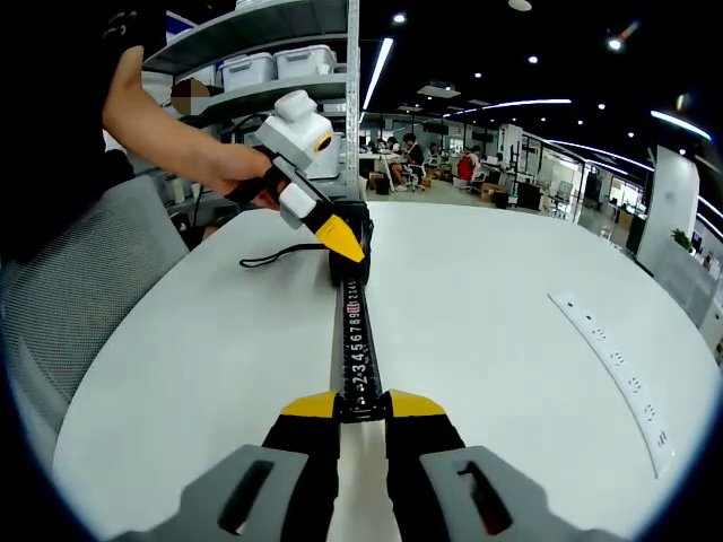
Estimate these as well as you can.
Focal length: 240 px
Depth comparison between the case at (351, 271) and the blade at (354, 328): which is farther?
a: the case
b: the blade
Answer:
a
Depth comparison between the spot at pixel (260, 367) and the spot at pixel (546, 209): which is farther?
a: the spot at pixel (260, 367)
b: the spot at pixel (546, 209)
Answer:
b
Depth comparison between the spot at pixel (244, 346) and the spot at pixel (557, 315): which is farther?
a: the spot at pixel (244, 346)
b: the spot at pixel (557, 315)
Answer:
b
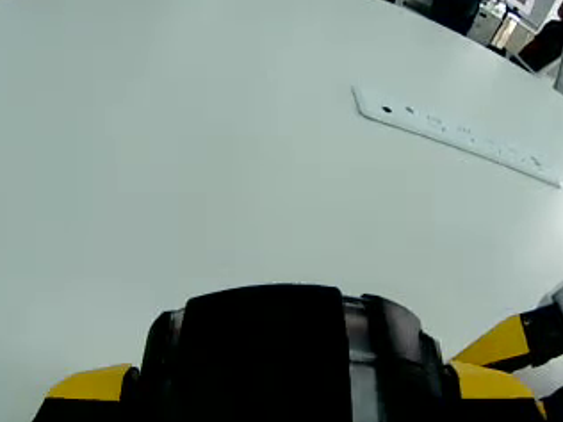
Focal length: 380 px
Depth comparison between the spot at pixel (421, 374) and the spot at pixel (95, 218): which is farther?
a: the spot at pixel (95, 218)
b: the spot at pixel (421, 374)
Answer:
a
Depth comparison between the black tape measure at (287, 355) and the spot at pixel (471, 170): which is farther?
a: the black tape measure at (287, 355)
b: the spot at pixel (471, 170)
Answer:
b
Depth comparison between the spot at pixel (104, 333) and the spot at pixel (383, 107): which is farther?
a: the spot at pixel (104, 333)
b: the spot at pixel (383, 107)
Answer:
b
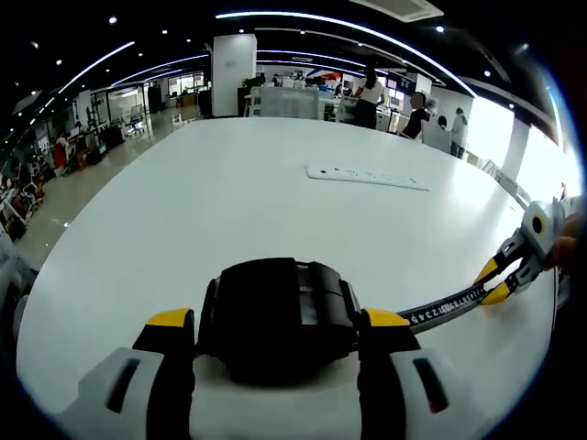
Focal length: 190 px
Depth comparison between the case at (280, 313) and the spot at pixel (378, 102): which is farther?
a: the case at (280, 313)
b: the spot at pixel (378, 102)
Answer:
b
Depth comparison between the spot at pixel (236, 227) and the spot at pixel (208, 167): which is farther?
a: the spot at pixel (236, 227)
b: the spot at pixel (208, 167)
Answer:
b
Depth comparison between the spot at pixel (193, 119) and the spot at pixel (420, 201): which is farther?
a: the spot at pixel (420, 201)
b: the spot at pixel (193, 119)
Answer:
b
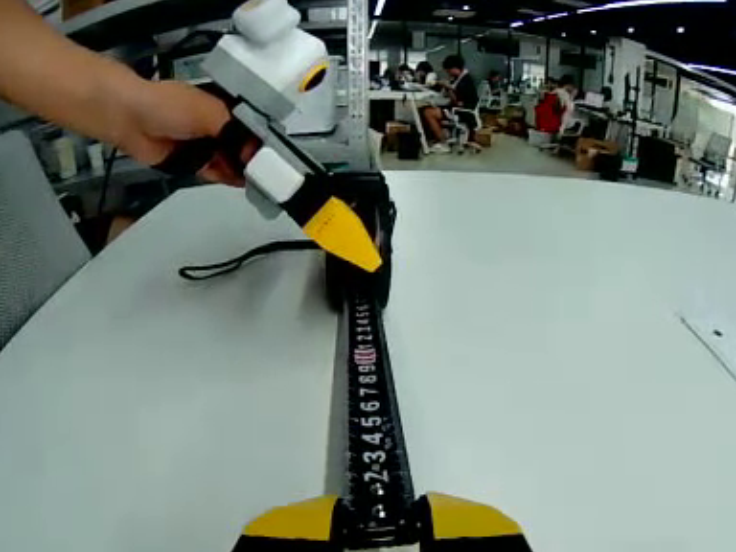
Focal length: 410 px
Depth comparison between the blade at (365, 378) and the spot at pixel (719, 217): which is farther?
a: the spot at pixel (719, 217)
b: the blade at (365, 378)
Answer:
a
Depth comparison between the spot at pixel (407, 413) and the spot at pixel (447, 64): which is farther?
a: the spot at pixel (447, 64)
b: the spot at pixel (407, 413)
Answer:
a
Depth comparison between the spot at pixel (478, 367) and the spot at pixel (403, 516): which is farther?
a: the spot at pixel (478, 367)
b: the spot at pixel (403, 516)
Answer:
a
